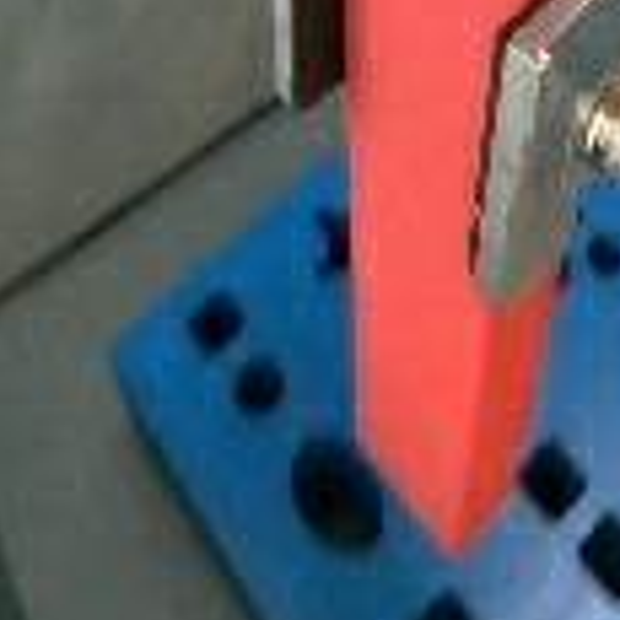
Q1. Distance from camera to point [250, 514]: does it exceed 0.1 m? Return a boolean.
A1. True

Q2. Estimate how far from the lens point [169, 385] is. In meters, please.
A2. Around 0.366 m.

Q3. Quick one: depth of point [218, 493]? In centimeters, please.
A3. That's 34.2 cm.

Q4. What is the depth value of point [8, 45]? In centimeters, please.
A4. Looks like 44.6 cm.

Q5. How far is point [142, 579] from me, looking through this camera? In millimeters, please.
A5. Point [142, 579] sits about 382 mm away.

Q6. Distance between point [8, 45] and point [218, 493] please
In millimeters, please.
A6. My estimate is 224 mm.

